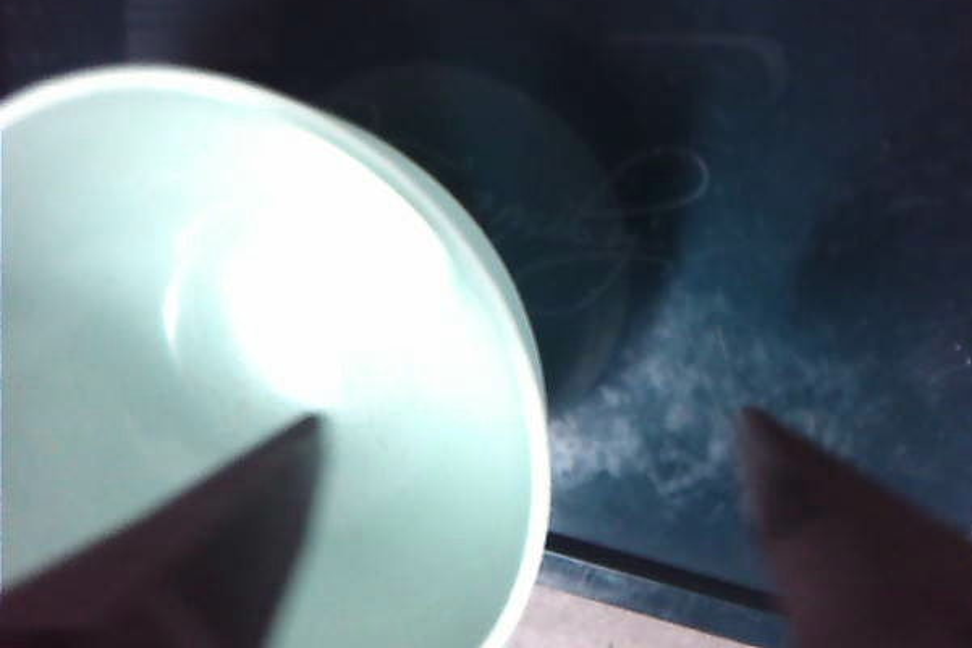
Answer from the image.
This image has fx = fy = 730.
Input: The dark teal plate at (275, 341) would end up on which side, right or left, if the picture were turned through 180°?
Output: Right.
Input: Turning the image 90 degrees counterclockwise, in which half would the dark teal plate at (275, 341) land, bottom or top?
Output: Bottom.
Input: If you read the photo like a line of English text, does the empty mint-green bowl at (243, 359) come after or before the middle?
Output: Before.
